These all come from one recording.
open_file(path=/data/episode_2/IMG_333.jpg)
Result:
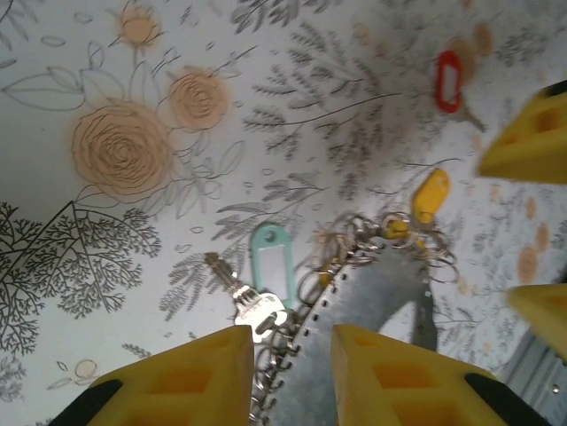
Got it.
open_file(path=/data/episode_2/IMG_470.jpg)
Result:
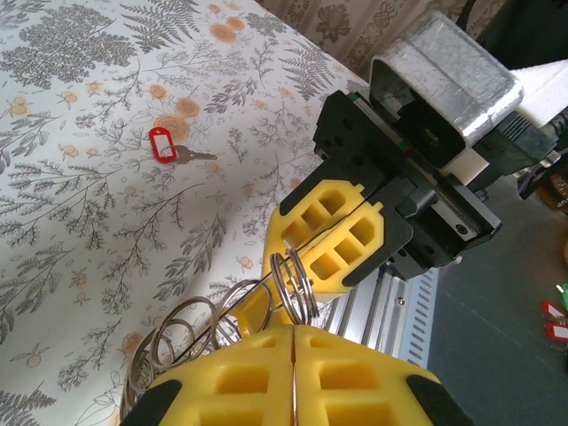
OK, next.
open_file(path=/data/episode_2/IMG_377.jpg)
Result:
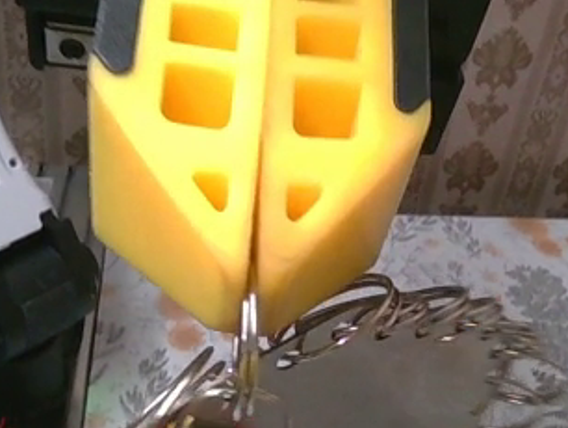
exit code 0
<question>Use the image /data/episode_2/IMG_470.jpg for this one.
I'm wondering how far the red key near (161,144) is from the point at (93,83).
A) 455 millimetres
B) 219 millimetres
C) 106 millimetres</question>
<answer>C)</answer>
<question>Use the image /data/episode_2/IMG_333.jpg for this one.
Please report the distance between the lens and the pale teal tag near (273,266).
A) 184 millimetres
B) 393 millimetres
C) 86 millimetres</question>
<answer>A)</answer>
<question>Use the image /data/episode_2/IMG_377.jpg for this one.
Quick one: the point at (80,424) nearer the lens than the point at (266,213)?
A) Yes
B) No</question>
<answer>B)</answer>
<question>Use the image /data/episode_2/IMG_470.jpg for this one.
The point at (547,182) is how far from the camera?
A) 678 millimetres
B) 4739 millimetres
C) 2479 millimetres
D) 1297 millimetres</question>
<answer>A)</answer>
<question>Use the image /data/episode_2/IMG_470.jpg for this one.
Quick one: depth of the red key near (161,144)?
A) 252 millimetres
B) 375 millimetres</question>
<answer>B)</answer>
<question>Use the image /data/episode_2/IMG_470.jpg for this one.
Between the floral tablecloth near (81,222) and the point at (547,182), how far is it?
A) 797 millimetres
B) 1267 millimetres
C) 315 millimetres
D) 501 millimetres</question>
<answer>A)</answer>
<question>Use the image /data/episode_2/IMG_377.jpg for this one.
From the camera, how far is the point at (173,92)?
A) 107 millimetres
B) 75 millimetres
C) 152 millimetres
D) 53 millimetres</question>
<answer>A)</answer>
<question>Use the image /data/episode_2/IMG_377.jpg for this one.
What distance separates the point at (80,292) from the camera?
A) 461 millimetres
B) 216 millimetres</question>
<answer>A)</answer>
